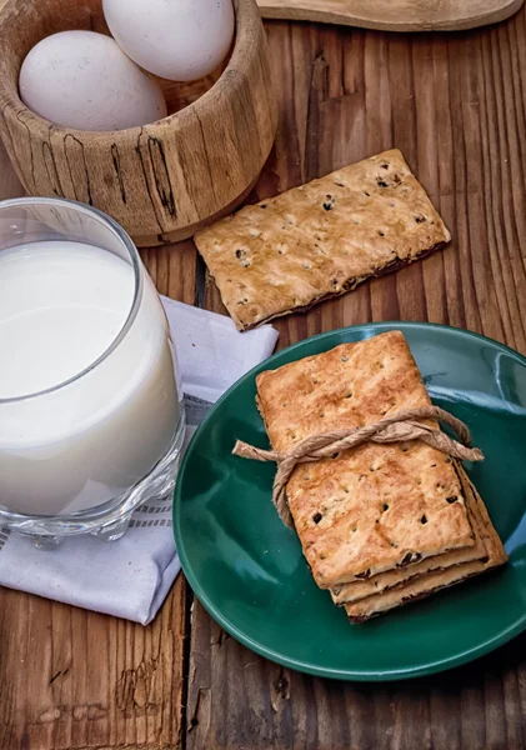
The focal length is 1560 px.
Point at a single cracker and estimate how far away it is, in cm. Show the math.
Pixel: (320, 239)
Endpoints: (215, 281), (427, 199)
Size in pixels = sqrt((427 - 215)^2 + (281 - 199)^2) = 227 px
True size ≈ 9.4 cm
Depth = focal length * true size / size in pixels = 1560 * 9.4 / 227 = 64.6 cm
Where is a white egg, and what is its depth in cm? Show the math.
Pixel: (88, 84)
Endpoints: (23, 64), (165, 106)
Size in pixels = sqrt((165 - 23)^2 + (106 - 64)^2) = 148 px
True size ≈ 5.9 cm
Depth = focal length * true size / size in pixels = 1560 * 5.9 / 148 = 62.2 cm
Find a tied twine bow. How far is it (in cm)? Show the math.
Pixel: (357, 436)
Endpoints: (235, 454), (465, 426)
Size in pixels = sqrt((465 - 235)^2 + (454 - 426)^2) = 232 px
True size ≈ 8.0 cm
Depth = focal length * true size / size in pixels = 1560 * 8.0 / 232 = 53.8 cm
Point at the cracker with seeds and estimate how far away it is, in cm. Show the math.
Pixel: (369, 476)
Endpoints: (326, 351), (399, 569)
Size in pixels = sqrt((399 - 326)^2 + (569 - 351)^2) = 230 px
True size ≈ 7.9 cm
Depth = focal length * true size / size in pixels = 1560 * 7.9 / 230 = 53.6 cm
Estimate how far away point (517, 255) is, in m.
0.641
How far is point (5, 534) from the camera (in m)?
0.591
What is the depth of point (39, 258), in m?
0.555
